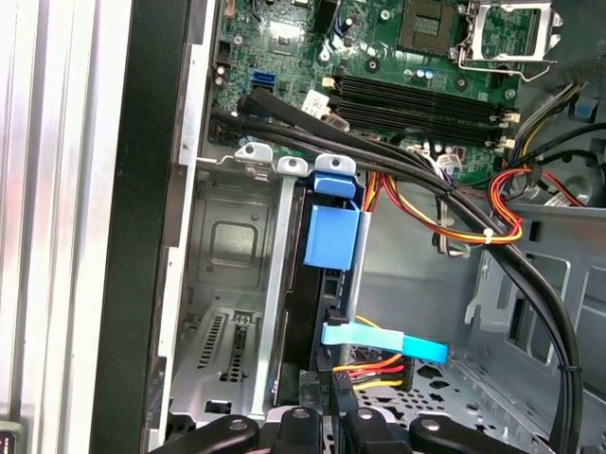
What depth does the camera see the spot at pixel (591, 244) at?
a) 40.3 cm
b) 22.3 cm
b
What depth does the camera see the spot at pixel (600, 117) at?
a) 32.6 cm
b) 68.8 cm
a
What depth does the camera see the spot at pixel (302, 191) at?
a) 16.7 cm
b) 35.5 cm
a
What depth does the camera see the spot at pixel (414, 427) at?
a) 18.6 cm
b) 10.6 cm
b
